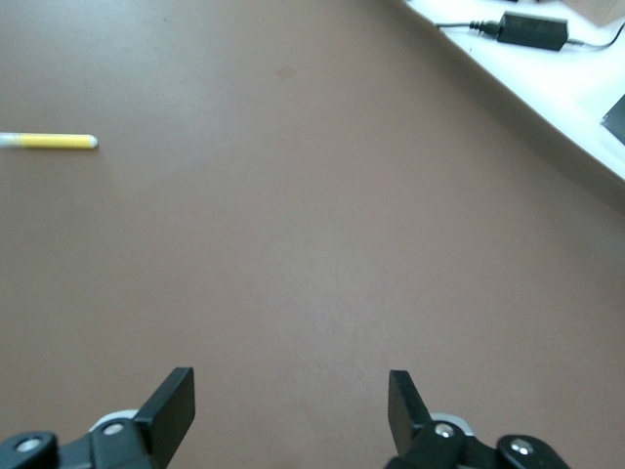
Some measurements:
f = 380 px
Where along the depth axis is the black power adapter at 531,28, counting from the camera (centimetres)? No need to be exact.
around 60 centimetres
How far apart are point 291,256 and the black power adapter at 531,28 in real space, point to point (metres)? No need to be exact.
around 0.55 metres
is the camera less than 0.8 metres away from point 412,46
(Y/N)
Y
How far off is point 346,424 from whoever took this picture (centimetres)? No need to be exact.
around 36 centimetres
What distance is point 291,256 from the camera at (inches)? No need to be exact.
around 17 inches
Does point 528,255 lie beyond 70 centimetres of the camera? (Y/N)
N
